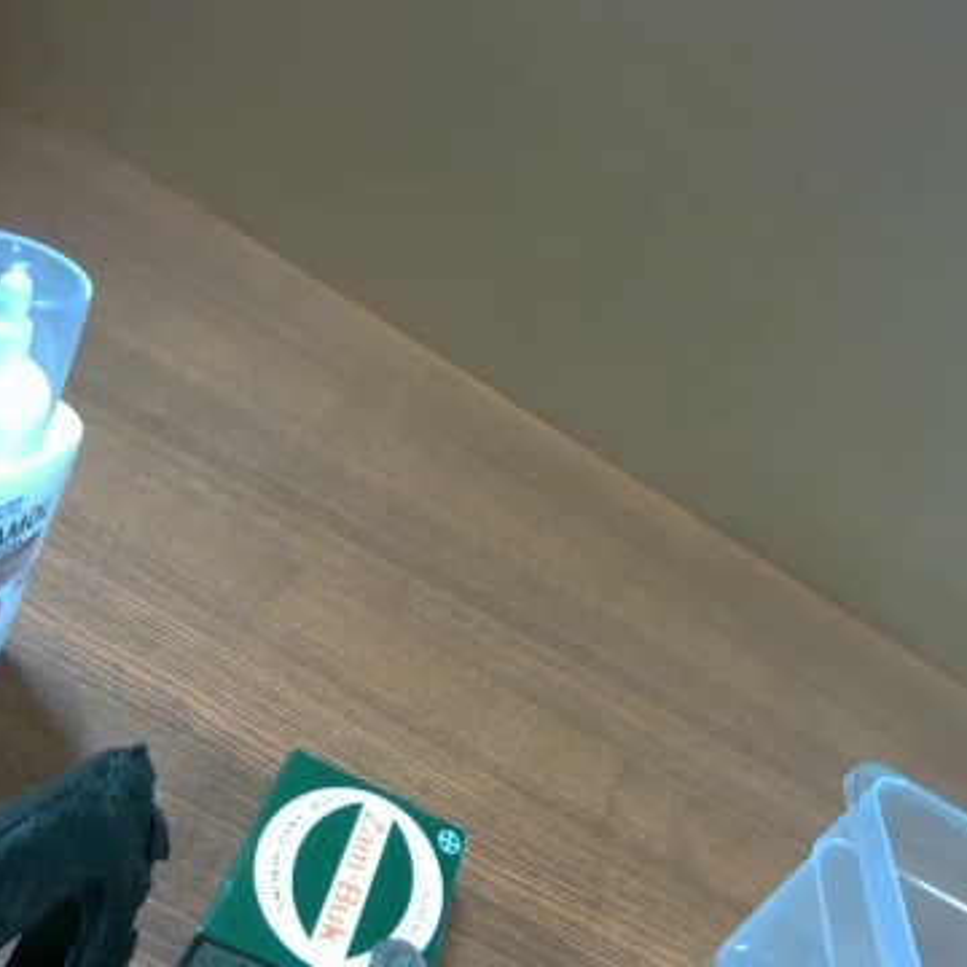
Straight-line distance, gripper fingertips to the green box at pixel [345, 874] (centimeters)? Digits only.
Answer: 17.3
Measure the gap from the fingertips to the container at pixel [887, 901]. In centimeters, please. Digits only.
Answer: 19.0
